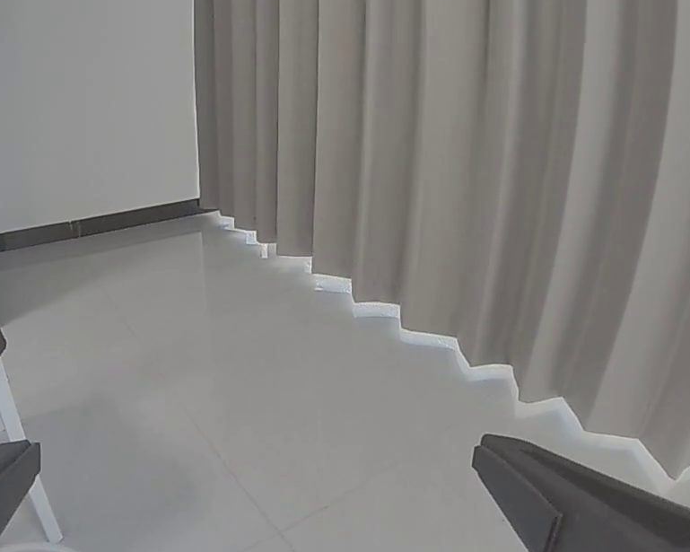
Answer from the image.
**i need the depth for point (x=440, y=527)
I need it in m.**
0.86

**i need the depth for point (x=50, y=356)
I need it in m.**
1.19

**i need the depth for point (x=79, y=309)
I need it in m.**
1.44

